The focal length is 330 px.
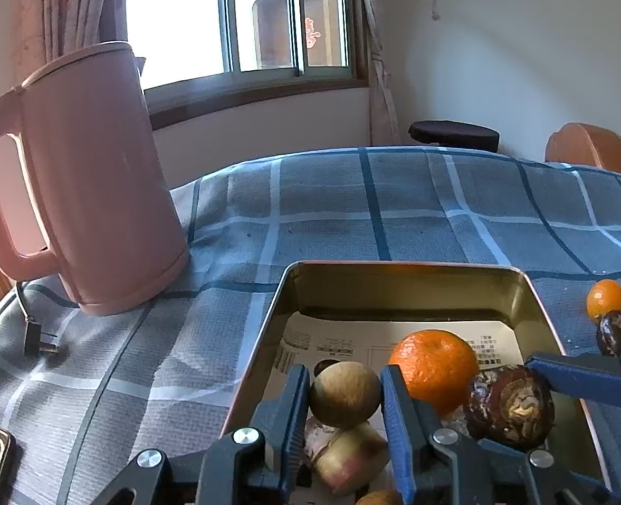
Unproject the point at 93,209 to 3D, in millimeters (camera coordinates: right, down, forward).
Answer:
(-178, -40, 221)

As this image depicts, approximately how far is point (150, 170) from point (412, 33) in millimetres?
2581

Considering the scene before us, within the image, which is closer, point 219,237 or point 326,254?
point 326,254

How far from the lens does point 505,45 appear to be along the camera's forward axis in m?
1.687

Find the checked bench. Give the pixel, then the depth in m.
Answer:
(391,200), 0.334 m

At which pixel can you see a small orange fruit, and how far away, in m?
(606,298), 0.163 m

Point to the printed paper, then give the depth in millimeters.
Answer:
(327, 344), 196 millimeters

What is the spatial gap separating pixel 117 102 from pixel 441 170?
1.124 feet

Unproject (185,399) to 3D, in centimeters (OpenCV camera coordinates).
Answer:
(-7.5, 8.3, 16.6)

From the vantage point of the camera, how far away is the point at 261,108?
4.520 ft

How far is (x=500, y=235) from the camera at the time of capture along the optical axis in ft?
0.922

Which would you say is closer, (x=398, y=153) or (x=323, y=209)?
(x=323, y=209)

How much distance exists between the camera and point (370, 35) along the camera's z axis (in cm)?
195.7

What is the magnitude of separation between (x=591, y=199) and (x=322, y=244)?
0.380m

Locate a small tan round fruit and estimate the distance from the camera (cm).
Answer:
(344, 393), 10.2 cm

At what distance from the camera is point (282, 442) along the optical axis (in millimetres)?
72

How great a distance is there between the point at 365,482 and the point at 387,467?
1.6 centimetres

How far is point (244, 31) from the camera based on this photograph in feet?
4.202

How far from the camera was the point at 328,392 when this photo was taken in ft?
0.339

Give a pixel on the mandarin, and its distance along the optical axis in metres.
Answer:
(436, 368), 0.132 metres

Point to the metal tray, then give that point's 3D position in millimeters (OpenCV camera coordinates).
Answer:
[280,306], at (-16, 30, 177)

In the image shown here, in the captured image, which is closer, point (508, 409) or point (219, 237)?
point (508, 409)

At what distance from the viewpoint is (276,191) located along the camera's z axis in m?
0.353
